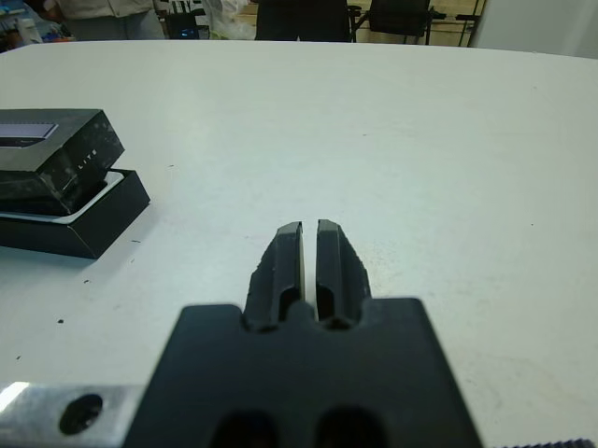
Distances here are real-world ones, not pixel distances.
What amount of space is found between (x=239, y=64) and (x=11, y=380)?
1.488 feet

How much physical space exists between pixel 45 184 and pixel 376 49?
536 mm

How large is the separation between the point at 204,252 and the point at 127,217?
0.051 metres

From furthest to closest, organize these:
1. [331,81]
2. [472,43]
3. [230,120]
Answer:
1. [472,43]
2. [331,81]
3. [230,120]

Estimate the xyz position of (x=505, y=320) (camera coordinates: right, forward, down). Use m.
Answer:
(0.076, 0.107, 0.031)

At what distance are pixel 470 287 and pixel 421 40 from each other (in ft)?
7.185

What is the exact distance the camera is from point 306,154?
0.207 m

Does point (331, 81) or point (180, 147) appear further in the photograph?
point (331, 81)

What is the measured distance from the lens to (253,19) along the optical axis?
1957mm

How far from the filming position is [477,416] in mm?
84

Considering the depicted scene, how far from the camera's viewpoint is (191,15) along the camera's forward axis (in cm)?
272.0

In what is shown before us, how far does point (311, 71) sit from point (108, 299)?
0.385 metres

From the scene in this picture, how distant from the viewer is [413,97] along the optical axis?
300 mm

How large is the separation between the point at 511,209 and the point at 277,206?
133 millimetres

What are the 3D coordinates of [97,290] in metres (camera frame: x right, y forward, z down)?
(-0.091, 0.119, 0.022)

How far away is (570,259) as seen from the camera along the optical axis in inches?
5.08

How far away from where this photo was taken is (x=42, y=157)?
0.113 meters

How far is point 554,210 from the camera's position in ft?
0.509

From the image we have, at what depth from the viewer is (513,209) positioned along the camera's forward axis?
15.6cm

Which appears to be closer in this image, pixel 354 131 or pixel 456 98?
pixel 354 131

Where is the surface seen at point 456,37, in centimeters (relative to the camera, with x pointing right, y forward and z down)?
(99.2, 184.1, -136.1)

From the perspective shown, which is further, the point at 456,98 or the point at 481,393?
the point at 456,98

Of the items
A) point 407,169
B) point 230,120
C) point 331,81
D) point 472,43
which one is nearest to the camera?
point 407,169
